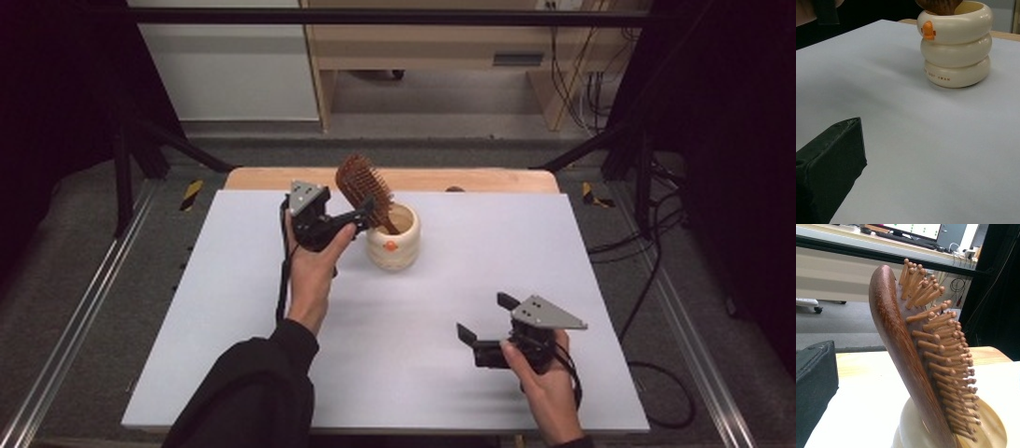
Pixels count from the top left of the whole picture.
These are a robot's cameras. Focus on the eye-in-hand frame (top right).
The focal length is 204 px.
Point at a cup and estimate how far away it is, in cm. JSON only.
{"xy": [956, 44], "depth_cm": 25.5}
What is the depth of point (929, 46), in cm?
26.9
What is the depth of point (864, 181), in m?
0.19
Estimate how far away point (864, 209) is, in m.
0.17
